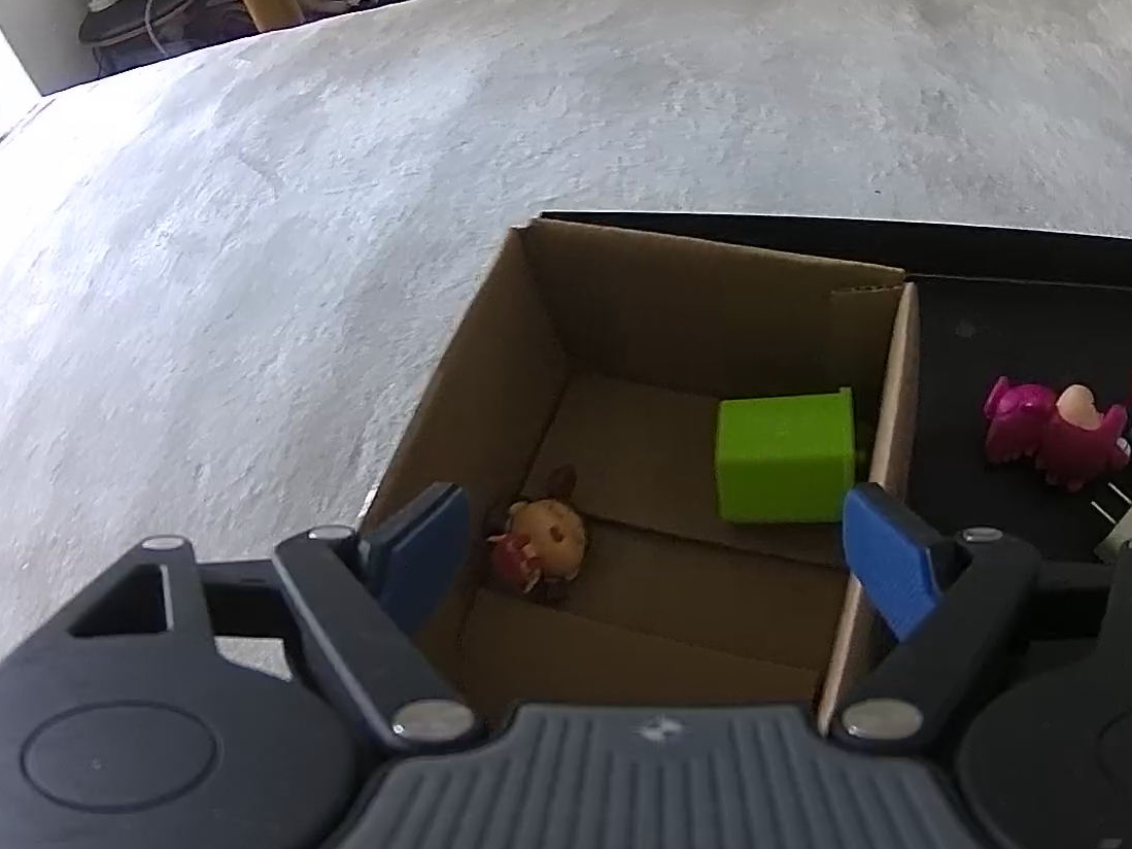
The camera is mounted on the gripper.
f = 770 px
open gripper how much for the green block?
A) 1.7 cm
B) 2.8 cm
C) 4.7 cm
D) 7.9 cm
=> C
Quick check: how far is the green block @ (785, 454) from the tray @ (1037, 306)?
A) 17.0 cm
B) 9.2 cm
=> A
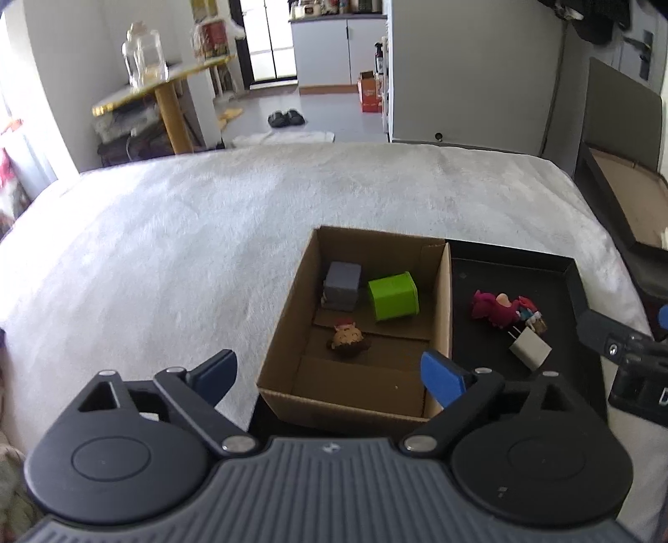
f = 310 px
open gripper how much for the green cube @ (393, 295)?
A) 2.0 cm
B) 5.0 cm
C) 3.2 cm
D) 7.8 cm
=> B
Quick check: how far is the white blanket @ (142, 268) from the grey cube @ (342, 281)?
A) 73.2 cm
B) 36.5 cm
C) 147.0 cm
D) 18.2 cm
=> B
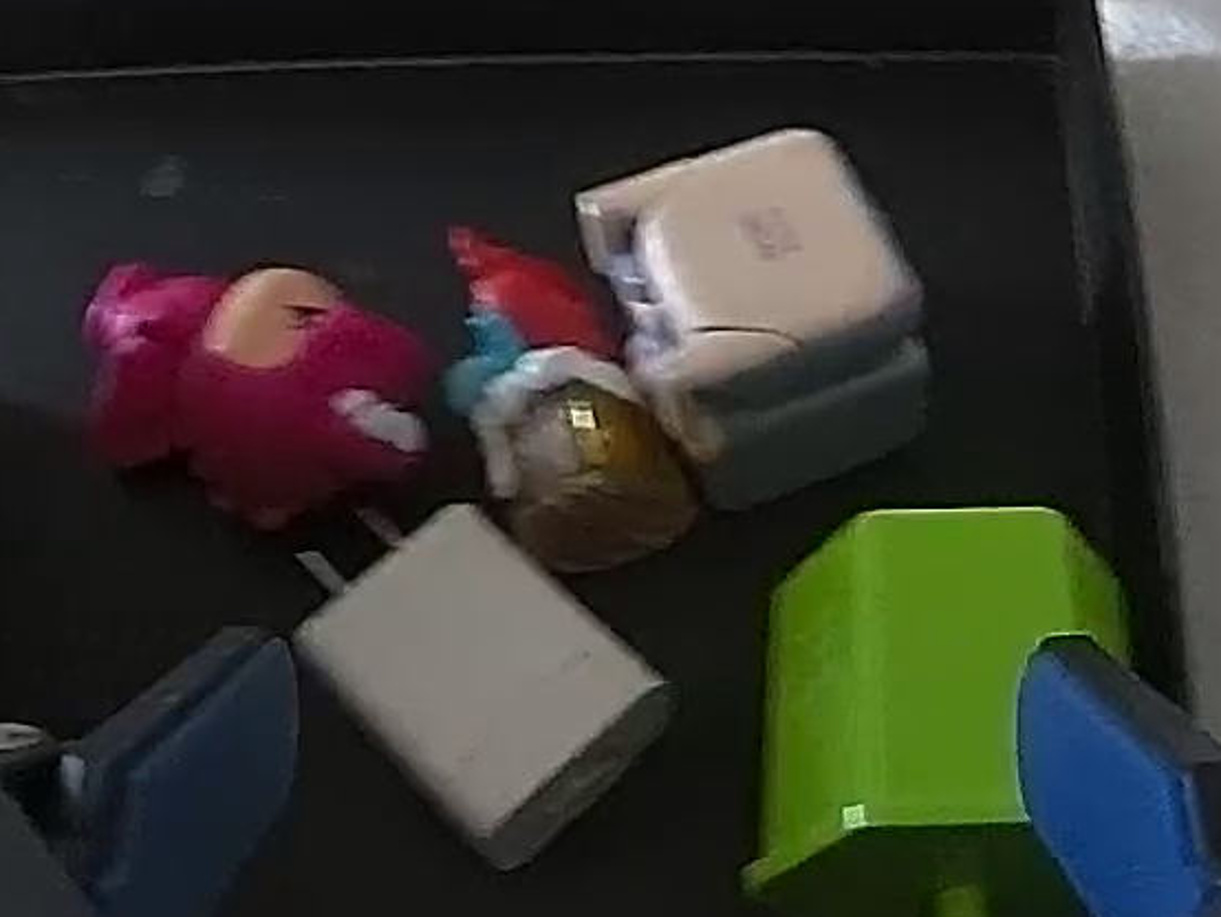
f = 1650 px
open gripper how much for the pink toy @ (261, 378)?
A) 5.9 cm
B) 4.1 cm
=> B
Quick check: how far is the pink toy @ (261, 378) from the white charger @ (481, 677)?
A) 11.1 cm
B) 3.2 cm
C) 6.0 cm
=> C
